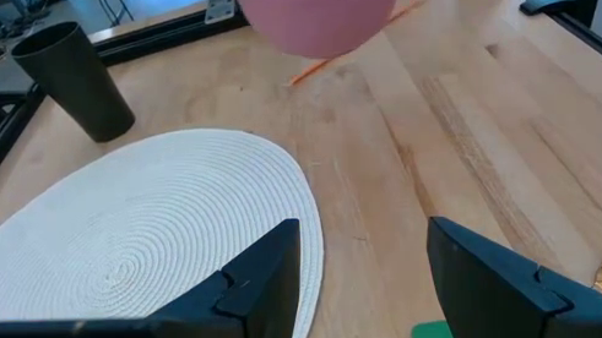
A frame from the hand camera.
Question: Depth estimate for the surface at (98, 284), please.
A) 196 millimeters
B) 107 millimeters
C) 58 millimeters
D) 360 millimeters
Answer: D) 360 millimeters

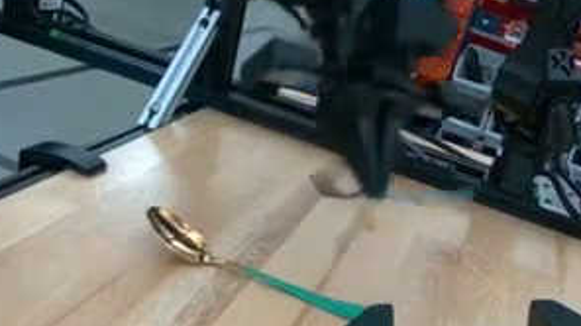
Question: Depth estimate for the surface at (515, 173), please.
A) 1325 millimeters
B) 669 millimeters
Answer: B) 669 millimeters

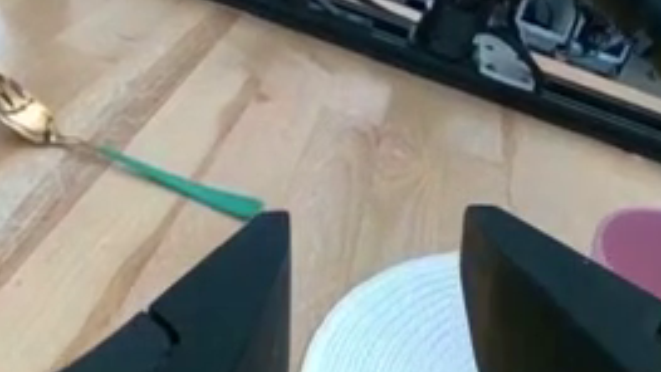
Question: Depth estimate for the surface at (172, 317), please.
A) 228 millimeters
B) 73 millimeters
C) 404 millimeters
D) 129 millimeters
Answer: B) 73 millimeters

